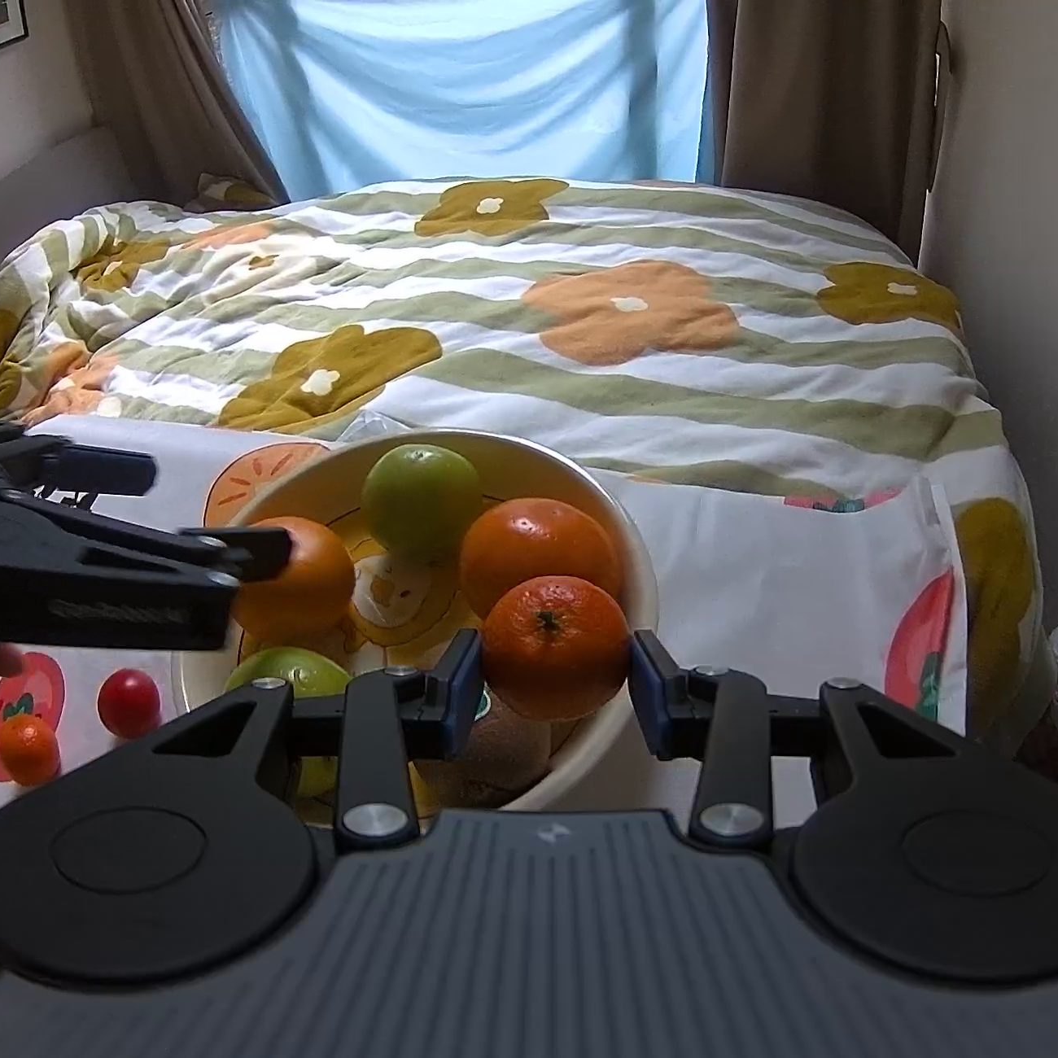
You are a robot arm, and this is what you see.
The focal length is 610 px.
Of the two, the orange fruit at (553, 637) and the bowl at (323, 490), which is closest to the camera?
The orange fruit sits closer.
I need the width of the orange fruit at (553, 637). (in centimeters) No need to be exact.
That'd be about 3 cm.
